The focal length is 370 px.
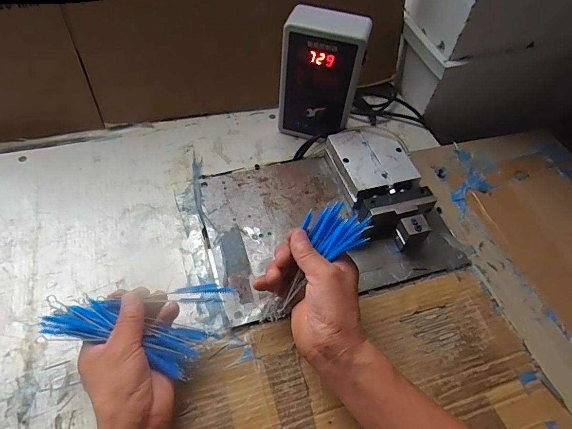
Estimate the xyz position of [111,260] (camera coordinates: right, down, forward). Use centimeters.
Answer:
(-22.1, 5.9, 46.4)

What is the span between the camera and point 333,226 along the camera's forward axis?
38.0cm

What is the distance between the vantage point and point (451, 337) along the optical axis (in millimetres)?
431

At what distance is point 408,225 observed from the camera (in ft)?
1.52

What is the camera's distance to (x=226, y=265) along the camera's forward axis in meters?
0.46

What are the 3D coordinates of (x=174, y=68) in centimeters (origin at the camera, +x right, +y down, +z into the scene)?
(-17.5, -23.0, 58.6)

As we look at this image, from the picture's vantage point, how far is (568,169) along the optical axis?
2.051ft

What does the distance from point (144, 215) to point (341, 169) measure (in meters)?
0.28

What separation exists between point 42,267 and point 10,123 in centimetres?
26.7

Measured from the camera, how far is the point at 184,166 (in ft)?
1.86

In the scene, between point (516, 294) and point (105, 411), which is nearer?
point (105, 411)

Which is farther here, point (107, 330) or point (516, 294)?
point (516, 294)

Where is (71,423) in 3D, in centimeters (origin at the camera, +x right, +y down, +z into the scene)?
(-21.0, 20.5, 35.3)

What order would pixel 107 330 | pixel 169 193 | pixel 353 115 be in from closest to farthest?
pixel 107 330 < pixel 169 193 < pixel 353 115

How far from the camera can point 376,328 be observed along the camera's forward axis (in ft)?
1.41

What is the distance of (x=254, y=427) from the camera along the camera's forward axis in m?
0.36

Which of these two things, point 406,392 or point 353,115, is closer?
point 406,392

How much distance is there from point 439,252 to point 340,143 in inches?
7.97

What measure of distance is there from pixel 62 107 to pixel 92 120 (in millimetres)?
45

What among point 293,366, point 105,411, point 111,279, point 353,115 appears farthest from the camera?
point 353,115

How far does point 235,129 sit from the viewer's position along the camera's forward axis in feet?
2.06

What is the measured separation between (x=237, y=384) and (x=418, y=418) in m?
0.18

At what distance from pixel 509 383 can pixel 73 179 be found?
62.1 centimetres
